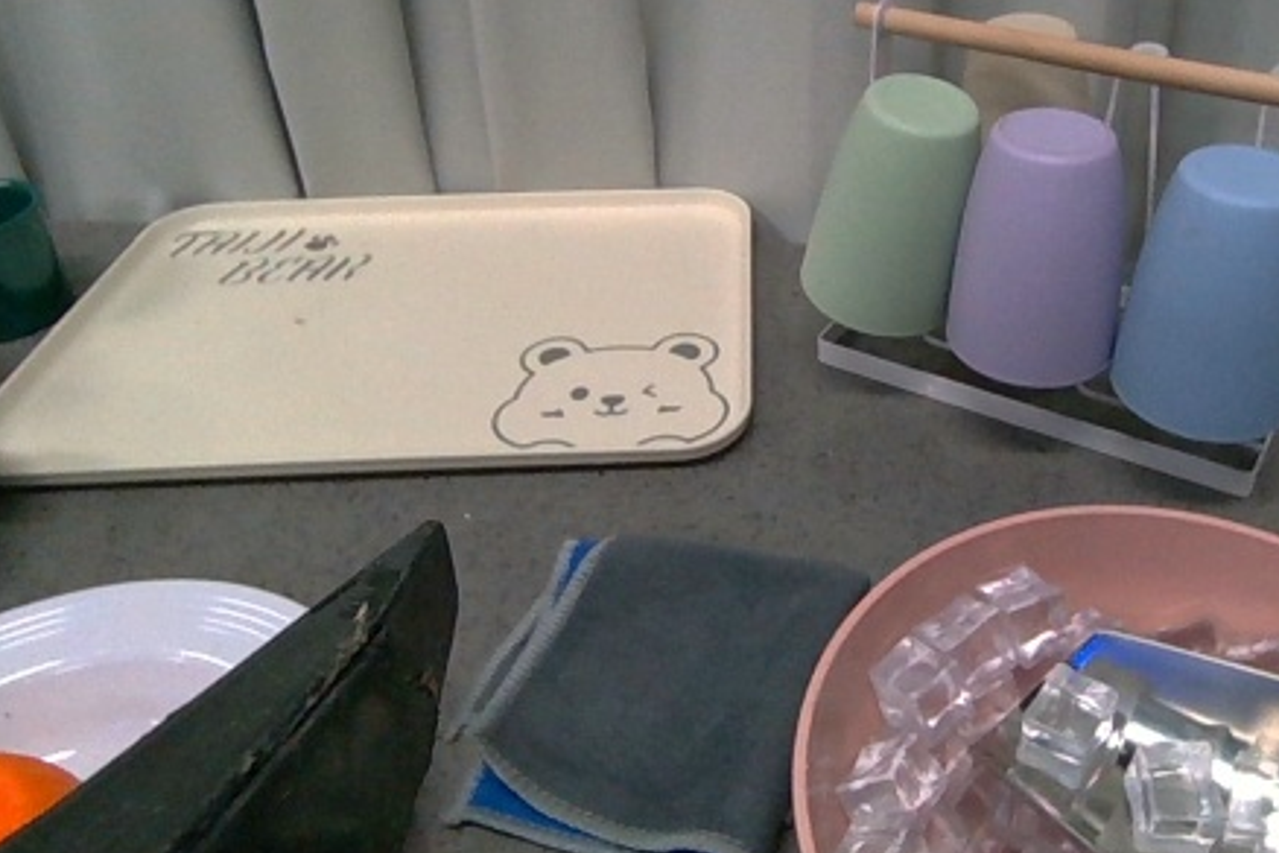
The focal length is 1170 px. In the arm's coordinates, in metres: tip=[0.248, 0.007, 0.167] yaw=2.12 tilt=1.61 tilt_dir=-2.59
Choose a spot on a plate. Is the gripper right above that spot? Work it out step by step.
Plate: at (80, 641)
Spot straight below the gripper: below the picture
Gap right in the picture ≈ -0.286 m
Gap up in the picture ≈ 0.237 m
Picture right, in the arm's axes = (cos(yaw), sin(yaw)) = (cos(2.12), sin(2.12)) = (-0.522, 0.853)
Picture up, in the arm's axes = (-sin(yaw), cos(yaw)) = (-0.853, -0.522)
Move = gap right × picture right + gap up × picture up = -0.286 × (-0.522, 0.853) + 0.237 × (-0.853, -0.522) = (-0.053, -0.368) m
Target = tip + move = (0.248, 0.007) + (-0.053, -0.368) = (0.195, -0.361) m
Length of the move = √((-0.053)² + (-0.368)²) = 0.372 m
Lined up (within 0.02 m)? 0.372 ≥ 0.02, so no
